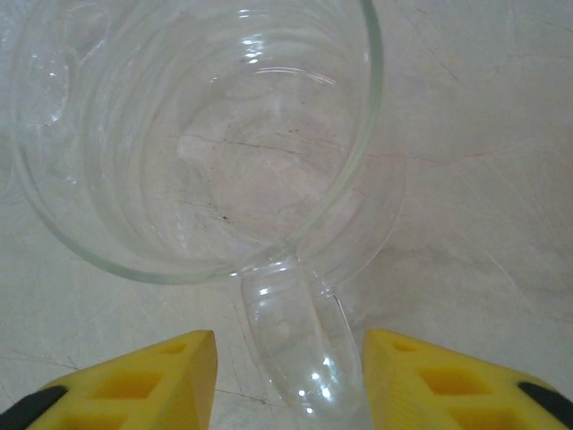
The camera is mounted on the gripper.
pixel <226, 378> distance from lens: 158 millimeters.
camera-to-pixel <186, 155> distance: 169 millimeters.
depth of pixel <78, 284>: 176 millimeters.
